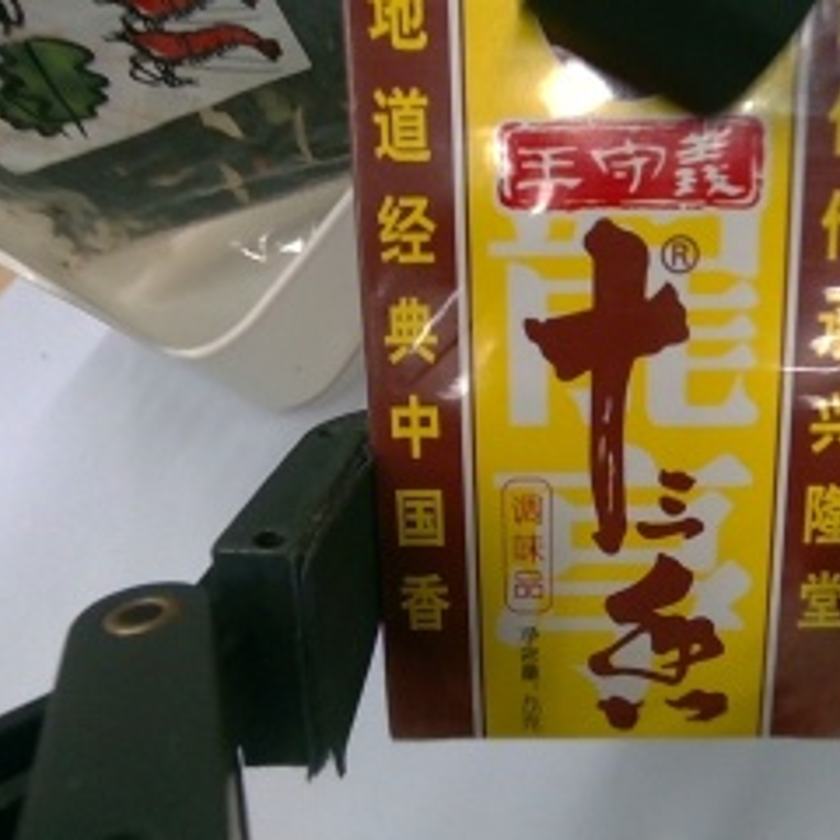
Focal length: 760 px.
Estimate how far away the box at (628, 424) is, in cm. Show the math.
True size ≈ 6.9 cm
Edges: (628, 89), (628, 733)
Size in the image = 733 − 89 = 644 px
Distance from the camera = focal length × true size ÷ size in the image = 760 × 6.9 ÷ 644 = 8.1 cm
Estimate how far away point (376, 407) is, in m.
0.081
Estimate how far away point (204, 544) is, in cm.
25.0
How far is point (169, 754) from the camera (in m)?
0.045
